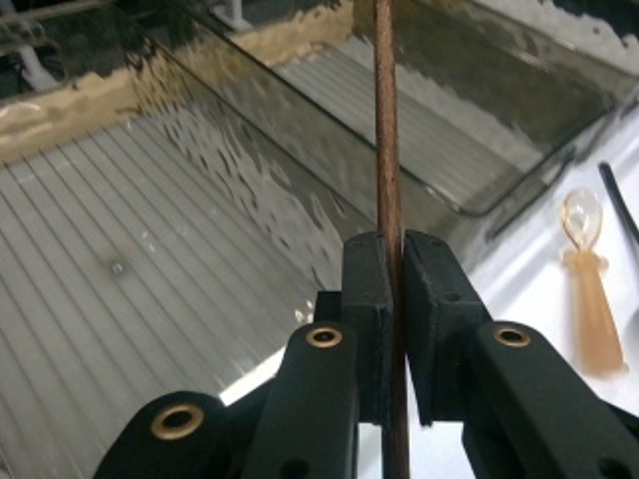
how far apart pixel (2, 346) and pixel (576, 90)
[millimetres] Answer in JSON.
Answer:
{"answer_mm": 342}
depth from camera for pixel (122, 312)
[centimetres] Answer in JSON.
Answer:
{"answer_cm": 22.3}
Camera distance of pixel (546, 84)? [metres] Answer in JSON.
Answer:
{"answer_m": 0.274}
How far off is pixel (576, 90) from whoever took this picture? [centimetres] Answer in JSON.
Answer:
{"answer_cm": 25.9}
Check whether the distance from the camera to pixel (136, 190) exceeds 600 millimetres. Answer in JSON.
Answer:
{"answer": false}
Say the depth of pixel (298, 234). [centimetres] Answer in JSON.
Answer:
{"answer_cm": 22.6}
